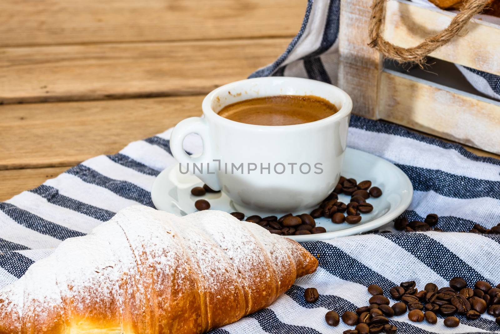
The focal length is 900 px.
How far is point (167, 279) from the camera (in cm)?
39.7
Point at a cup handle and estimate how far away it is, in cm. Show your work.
Location: (199, 160)
Opposite edges: (182, 120), (214, 190)
Span in pixels = √((214 - 182)² + (190 - 120)²) = 77 px
Real span ≈ 4.3 cm
Distance from the camera = focal length · real span / span in pixels = 900 · 4.3 / 77 = 50.3 cm
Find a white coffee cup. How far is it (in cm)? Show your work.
Location: (267, 148)
Opposite edges: (171, 148), (345, 146)
Span in pixels = √((345 - 171)² + (148 - 146)²) = 174 px
Real span ≈ 9.5 cm
Distance from the camera = focal length · real span / span in pixels = 900 · 9.5 / 174 = 49.1 cm
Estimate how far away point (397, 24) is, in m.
0.558
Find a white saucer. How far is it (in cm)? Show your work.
Location: (355, 167)
Opposite edges: (151, 196), (411, 193)
Span in pixels = √((411 - 151)² + (196 - 193)²) = 260 px
Real span ≈ 15.0 cm
Distance from the camera = focal length · real span / span in pixels = 900 · 15.0 / 260 = 51.9 cm
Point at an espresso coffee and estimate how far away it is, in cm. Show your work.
Location: (279, 110)
Opposite edges: (218, 112), (336, 108)
Span in pixels = √((336 - 218)² + (112 - 108)²) = 118 px
Real span ≈ 6.8 cm
Distance from the camera = focal length · real span / span in pixels = 900 · 6.8 / 118 = 51.9 cm
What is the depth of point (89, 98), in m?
0.669
